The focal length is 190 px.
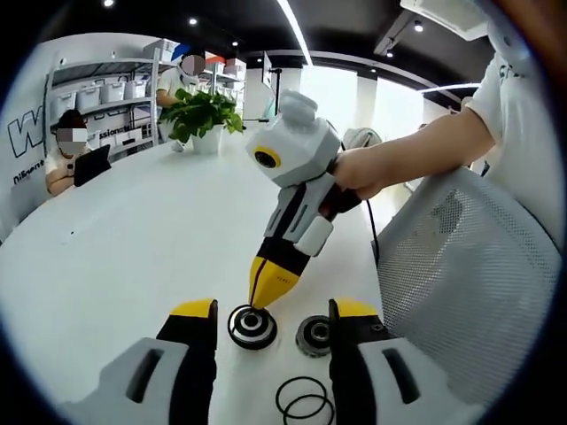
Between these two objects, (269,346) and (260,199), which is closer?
(269,346)

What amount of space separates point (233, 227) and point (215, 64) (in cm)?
399.7

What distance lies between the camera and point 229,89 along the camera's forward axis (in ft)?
11.793

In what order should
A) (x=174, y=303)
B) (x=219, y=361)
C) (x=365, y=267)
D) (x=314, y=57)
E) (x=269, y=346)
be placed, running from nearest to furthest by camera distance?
1. (x=219, y=361)
2. (x=269, y=346)
3. (x=174, y=303)
4. (x=365, y=267)
5. (x=314, y=57)

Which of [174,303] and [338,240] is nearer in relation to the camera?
[174,303]

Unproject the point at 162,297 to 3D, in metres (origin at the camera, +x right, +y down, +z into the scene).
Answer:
(-0.140, 0.097, 0.176)

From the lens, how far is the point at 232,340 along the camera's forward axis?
0.148 meters

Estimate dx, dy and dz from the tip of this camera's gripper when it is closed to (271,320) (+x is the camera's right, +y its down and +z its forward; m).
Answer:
(-0.012, 0.041, 0.041)

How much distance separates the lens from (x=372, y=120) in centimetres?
470.1

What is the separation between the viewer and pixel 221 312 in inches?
6.89

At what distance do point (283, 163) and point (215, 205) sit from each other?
9.58 inches

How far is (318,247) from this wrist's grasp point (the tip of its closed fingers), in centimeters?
5.6

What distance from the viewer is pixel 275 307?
7.37 inches

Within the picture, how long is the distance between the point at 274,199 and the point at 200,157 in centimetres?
47.5

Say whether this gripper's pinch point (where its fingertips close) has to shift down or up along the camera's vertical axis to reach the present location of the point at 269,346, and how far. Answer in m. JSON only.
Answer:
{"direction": "down", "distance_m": 0.067}

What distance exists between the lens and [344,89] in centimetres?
447.0

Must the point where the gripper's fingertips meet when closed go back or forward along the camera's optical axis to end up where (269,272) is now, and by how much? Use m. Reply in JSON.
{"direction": "forward", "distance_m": 0.036}

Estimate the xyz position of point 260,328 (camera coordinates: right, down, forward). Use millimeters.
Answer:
(-18, 103, 147)

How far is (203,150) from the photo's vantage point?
73.8cm

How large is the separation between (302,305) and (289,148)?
0.536ft

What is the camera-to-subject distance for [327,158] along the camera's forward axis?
0.157 meters

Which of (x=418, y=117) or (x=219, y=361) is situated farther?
(x=418, y=117)

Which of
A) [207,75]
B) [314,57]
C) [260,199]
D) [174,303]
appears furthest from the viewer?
[314,57]

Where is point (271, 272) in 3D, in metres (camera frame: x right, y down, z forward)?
(-0.007, 0.047, 0.150)

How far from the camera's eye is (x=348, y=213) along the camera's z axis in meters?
0.377

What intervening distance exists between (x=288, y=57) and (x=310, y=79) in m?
0.982

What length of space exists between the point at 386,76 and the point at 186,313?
653.2 centimetres
